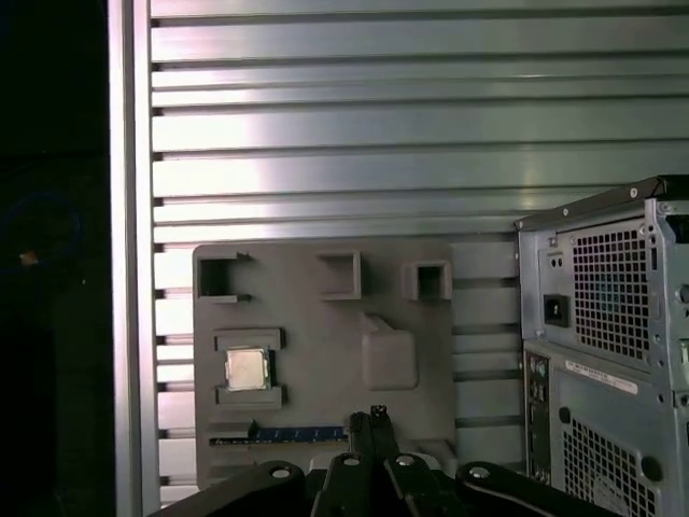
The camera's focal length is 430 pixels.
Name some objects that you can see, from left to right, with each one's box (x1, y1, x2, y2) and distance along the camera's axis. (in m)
blue RAM stick: [210, 427, 348, 445], 0.341 m
silver CPU chip: [225, 349, 270, 391], 0.342 m
metal computer case: [517, 177, 689, 517], 0.270 m

